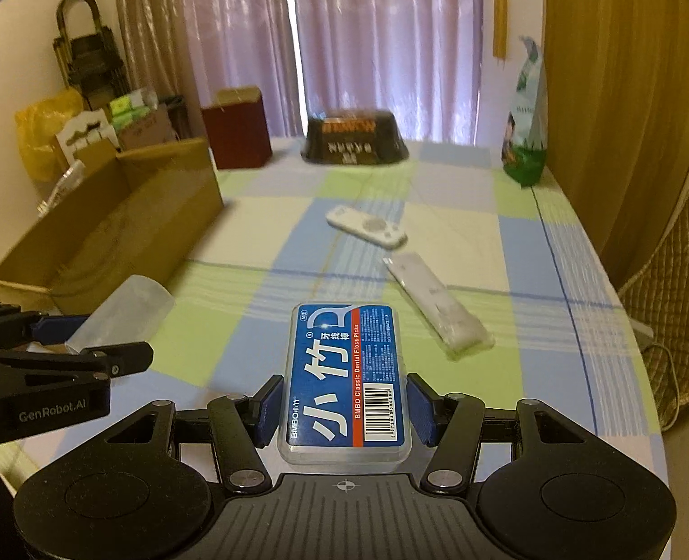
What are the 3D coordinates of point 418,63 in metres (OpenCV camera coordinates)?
(0.322, -0.957, 1.239)

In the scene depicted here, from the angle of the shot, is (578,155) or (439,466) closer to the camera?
(439,466)

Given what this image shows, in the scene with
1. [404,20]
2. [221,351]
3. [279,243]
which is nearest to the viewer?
[221,351]

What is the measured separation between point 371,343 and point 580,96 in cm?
76.5

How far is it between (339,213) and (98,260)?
1.052ft

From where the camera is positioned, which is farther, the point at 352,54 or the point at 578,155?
the point at 352,54

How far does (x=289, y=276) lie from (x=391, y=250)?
0.13 m

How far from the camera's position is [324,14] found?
1.16 m

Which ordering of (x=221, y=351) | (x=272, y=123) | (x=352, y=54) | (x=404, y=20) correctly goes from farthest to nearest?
(x=272, y=123) → (x=352, y=54) → (x=404, y=20) → (x=221, y=351)

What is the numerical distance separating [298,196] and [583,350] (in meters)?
0.47

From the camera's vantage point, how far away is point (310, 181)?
0.58 m

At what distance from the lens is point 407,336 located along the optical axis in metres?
0.33

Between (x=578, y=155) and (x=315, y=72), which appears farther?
(x=315, y=72)

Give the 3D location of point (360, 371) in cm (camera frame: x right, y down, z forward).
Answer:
(0.6, 3.6, 12.9)

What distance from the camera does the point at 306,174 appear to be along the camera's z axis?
0.60m

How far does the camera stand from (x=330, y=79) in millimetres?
1394

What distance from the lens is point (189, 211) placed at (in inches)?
17.49

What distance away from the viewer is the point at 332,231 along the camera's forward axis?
46.1cm

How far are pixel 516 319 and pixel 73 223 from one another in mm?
647

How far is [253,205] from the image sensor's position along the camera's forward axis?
1.763 feet

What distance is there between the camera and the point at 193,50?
130.1 centimetres

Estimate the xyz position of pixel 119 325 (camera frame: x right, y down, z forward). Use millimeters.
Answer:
(-140, 26, 174)

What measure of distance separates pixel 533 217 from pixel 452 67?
1116 mm
